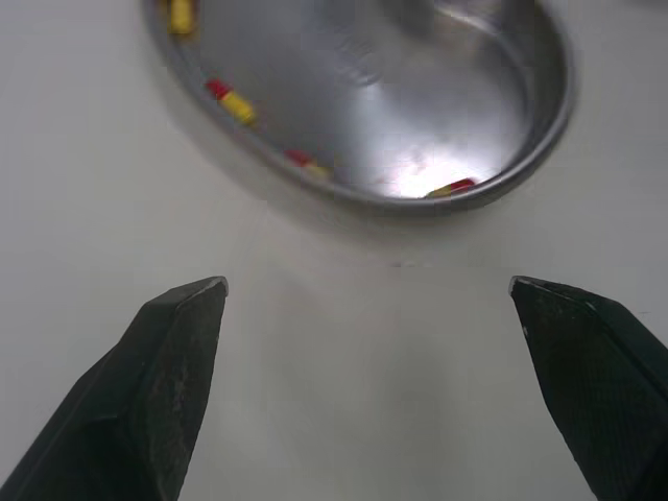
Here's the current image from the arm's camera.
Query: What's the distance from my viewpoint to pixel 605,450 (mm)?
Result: 67 mm
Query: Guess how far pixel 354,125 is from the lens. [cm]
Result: 16.3 cm
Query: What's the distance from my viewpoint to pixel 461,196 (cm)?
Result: 13.0 cm
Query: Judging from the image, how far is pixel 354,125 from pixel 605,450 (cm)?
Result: 13.2 cm
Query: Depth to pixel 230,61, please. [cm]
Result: 16.8 cm
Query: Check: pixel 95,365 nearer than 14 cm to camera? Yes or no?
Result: yes
